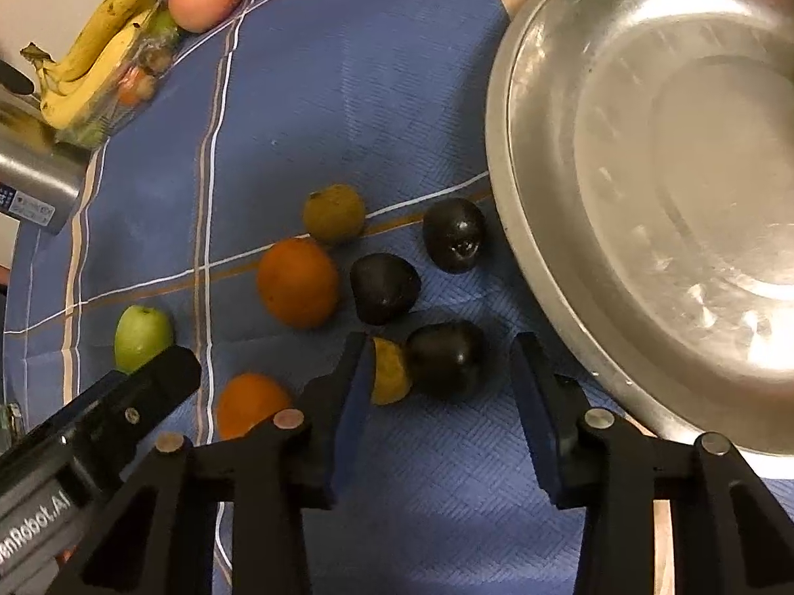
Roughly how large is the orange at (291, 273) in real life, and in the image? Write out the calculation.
Actual size ≈ 3.6 cm
Edges: (272, 246), (325, 321)
Apparent size = √((325 − 272)² + (321 − 246)²) = 92 px
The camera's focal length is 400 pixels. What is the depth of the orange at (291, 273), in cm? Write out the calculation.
Depth = focal length × actual size ÷ apparent size = 400 × 3.6 ÷ 92 = 15.7 cm
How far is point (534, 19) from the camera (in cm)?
14.2
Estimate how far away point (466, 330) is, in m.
0.131
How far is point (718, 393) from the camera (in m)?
0.101
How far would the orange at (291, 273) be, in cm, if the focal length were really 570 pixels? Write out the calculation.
Depth = focal length × actual size ÷ apparent size = 570 × 3.6 ÷ 92 = 22.3 cm
